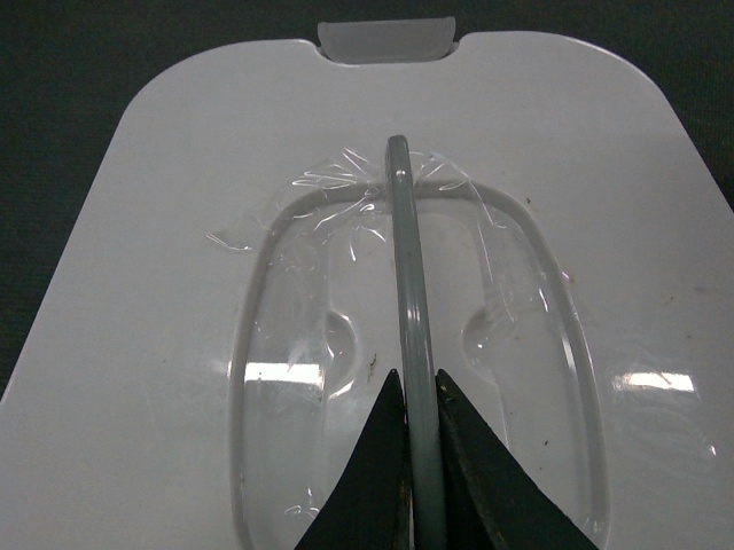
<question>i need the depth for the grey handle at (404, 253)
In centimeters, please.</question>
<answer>Maybe 9.6 centimeters.</answer>
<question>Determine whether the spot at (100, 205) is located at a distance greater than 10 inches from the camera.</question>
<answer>no</answer>
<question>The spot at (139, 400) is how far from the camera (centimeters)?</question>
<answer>Approximately 12.6 centimeters.</answer>
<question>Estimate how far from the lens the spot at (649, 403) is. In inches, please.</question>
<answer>That's 4.7 inches.</answer>
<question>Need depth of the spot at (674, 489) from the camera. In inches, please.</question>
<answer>Close to 4.3 inches.</answer>
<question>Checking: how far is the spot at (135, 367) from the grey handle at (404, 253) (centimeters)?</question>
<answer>My estimate is 8.7 centimeters.</answer>
